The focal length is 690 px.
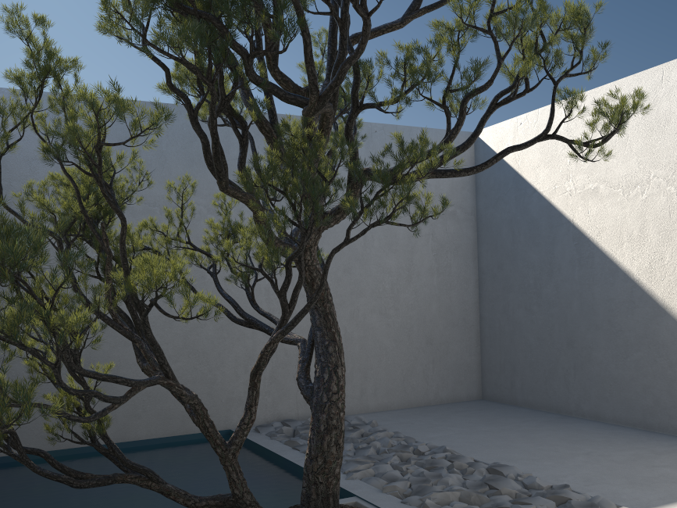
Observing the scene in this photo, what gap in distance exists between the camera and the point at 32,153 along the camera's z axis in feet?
17.4

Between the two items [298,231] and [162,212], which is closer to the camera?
[298,231]

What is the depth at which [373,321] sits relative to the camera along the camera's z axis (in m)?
6.55

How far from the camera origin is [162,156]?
5757 mm

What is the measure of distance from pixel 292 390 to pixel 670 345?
310 cm

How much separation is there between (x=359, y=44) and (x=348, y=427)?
4044 millimetres

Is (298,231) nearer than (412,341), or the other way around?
(298,231)

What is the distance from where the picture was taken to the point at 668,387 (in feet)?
16.8

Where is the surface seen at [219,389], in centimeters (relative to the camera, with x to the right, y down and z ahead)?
(-101, 116, 583)

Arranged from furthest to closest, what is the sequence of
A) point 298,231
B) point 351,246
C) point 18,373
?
1. point 351,246
2. point 18,373
3. point 298,231

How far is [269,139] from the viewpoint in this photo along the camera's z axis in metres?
3.03

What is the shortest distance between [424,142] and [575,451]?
3.20 m

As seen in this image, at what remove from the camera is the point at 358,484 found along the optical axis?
13.1ft

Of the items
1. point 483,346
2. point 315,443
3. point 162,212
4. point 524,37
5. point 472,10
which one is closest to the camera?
point 472,10

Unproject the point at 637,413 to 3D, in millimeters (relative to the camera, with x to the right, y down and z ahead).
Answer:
(2343, 1244, 5347)

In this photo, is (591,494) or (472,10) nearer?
(472,10)

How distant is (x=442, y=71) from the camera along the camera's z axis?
2.65 m

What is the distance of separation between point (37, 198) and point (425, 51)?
5.28 ft

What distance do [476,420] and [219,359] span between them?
228 centimetres

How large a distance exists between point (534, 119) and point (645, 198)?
1465 millimetres

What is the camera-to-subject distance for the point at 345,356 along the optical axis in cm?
639

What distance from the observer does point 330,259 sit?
2.49 metres

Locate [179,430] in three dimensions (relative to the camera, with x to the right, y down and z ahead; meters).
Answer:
(-1.32, 1.46, 5.66)
